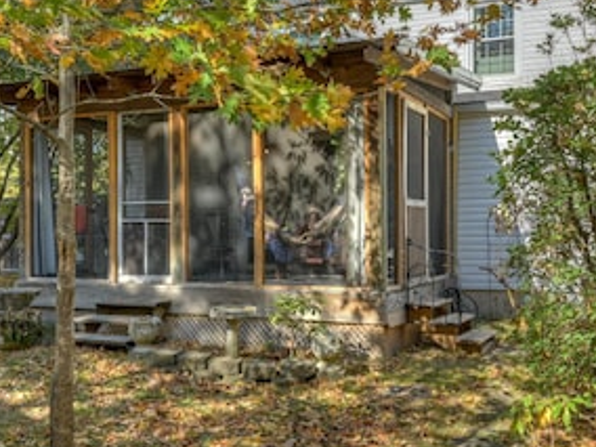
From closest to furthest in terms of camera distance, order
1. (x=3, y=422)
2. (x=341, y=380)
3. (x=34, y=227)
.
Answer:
(x=3, y=422) < (x=341, y=380) < (x=34, y=227)

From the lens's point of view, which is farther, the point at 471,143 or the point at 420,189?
the point at 471,143

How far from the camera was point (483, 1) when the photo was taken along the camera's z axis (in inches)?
544

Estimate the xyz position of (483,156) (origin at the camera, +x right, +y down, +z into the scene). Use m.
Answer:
(2.95, -1.08, 11.34)

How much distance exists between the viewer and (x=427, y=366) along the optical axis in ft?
25.5

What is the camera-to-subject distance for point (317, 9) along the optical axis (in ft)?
16.8

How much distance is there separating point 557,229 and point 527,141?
67 centimetres

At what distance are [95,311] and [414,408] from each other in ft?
15.8

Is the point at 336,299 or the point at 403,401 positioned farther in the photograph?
the point at 336,299

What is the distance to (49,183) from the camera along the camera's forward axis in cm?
993

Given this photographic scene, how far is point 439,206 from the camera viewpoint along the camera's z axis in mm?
10703

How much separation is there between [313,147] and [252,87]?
18.8 ft

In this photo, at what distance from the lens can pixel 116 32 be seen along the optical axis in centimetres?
334

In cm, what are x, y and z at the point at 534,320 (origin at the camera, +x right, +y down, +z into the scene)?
(167, 67, 513)

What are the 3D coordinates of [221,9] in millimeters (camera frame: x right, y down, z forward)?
(-381, -1069, 3502)

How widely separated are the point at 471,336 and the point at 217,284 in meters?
3.11

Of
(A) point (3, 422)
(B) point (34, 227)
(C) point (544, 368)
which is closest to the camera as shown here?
(C) point (544, 368)

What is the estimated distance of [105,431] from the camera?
5630mm

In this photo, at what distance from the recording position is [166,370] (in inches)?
307

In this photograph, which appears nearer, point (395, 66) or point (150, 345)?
point (395, 66)

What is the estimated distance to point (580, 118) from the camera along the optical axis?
4892mm

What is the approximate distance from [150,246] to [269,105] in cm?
644

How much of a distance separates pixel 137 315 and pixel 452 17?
9368 mm
